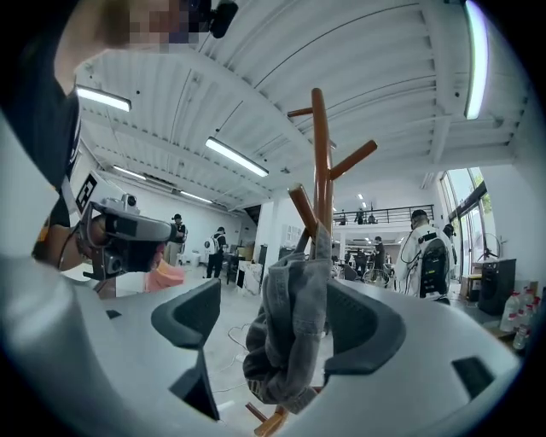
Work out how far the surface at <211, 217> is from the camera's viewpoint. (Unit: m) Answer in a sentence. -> The surface at <211, 217> sits about 4.98 metres away.
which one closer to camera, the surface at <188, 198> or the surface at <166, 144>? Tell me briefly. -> The surface at <166, 144>.
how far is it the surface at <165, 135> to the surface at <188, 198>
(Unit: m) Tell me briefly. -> roughly 3.06 metres
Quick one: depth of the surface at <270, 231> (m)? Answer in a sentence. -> The surface at <270, 231> sits about 3.43 metres away.
